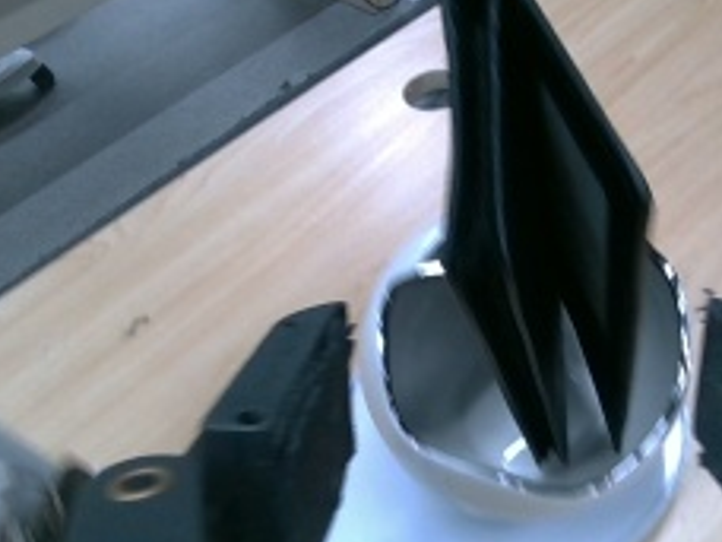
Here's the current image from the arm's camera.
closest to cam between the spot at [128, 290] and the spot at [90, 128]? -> The spot at [128, 290] is closer.
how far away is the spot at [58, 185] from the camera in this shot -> Looks like 1.47m.
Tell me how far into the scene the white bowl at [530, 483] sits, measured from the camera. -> 0.23m, roughly.
